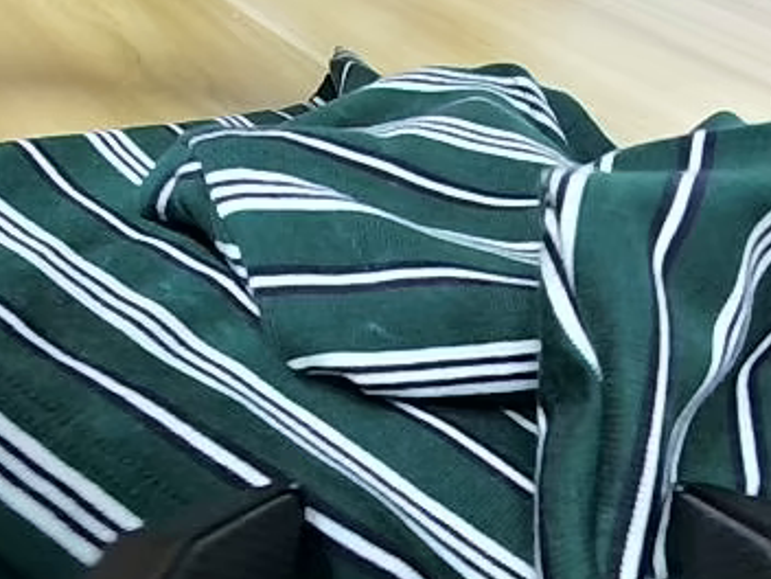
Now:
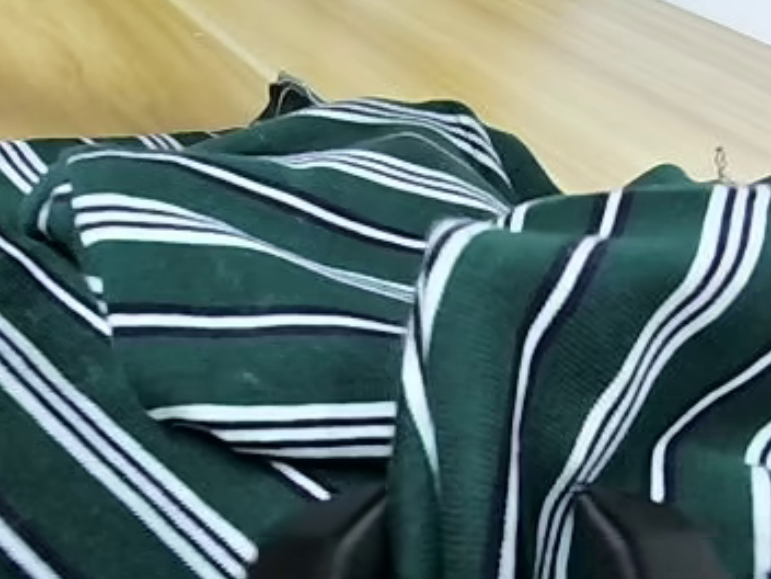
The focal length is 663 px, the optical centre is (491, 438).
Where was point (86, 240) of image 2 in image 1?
[223, 211]
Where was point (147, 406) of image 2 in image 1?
[288, 357]
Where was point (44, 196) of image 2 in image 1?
[166, 177]
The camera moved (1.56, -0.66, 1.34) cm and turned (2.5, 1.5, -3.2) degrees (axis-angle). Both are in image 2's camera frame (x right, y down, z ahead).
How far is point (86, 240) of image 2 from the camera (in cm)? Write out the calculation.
In image 1: (223, 211)
Lens distortion: small
With the camera's turn undone = (223, 211) rotated by (-2.5, -1.5, 3.2) degrees = (219, 226)
Shift in x = 219 - 86 = 133 px
Pixels from centre = 219 - 491 = -272 px
Depth = (focal length * move right - pixels from centre * move ahead) / shift = (663 * 1.56 - (-272) * 1.34) / 133 = (1034.28 - (-364.48)) / 133 = 1398.76 / 133 = 10.5 cm
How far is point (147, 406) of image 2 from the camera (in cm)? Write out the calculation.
In image 1: (288, 357)
Lens distortion: small
With the camera's turn undone = (288, 357) rotated by (-2.5, -1.5, 3.2) degrees = (274, 374)
Shift in x = 274 - 147 = 127 px
Pixels from centre = 274 - 491 = -217 px
Depth = (focal length * move right - pixels from centre * move ahead) / shift = (663 * 1.56 - (-217) * 1.34) / 127 = (1034.28 - (-290.78)) / 127 = 1325.06 / 127 = 10.4 cm
